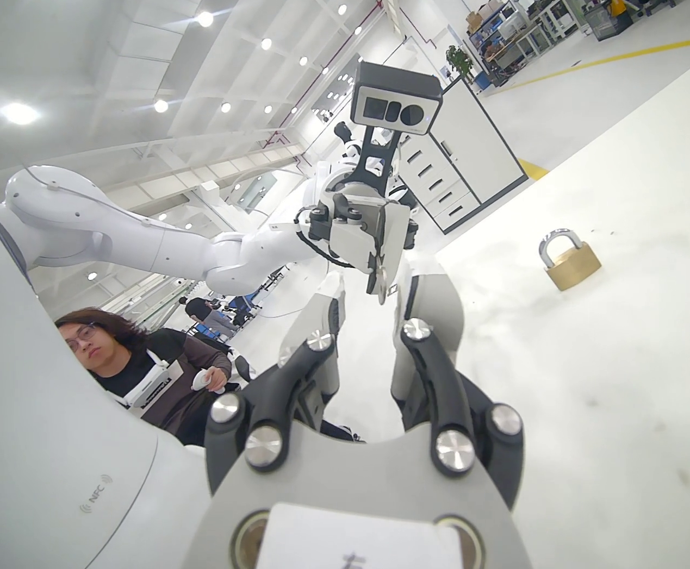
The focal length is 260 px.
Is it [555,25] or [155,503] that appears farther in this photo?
[555,25]

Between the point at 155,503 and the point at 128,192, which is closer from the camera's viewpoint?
the point at 155,503

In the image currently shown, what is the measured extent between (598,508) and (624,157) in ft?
1.390

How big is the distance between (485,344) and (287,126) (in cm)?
683.9

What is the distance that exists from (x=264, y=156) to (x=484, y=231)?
6231 millimetres

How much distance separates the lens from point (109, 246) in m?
0.404

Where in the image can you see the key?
[381,280]

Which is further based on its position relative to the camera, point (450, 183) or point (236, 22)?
point (236, 22)

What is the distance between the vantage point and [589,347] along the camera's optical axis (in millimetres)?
210

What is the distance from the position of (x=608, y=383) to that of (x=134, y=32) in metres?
4.354

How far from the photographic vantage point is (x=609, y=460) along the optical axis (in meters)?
0.152

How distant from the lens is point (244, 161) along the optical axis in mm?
5509

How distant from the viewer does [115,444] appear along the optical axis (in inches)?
11.74

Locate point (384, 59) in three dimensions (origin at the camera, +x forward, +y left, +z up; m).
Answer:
(5.358, -0.893, 5.062)

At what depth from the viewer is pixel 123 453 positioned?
300 mm

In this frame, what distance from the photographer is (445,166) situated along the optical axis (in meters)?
2.099

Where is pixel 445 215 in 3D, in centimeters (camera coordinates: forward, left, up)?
(235.9, -94.6, 64.7)

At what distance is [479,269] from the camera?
39.6 centimetres
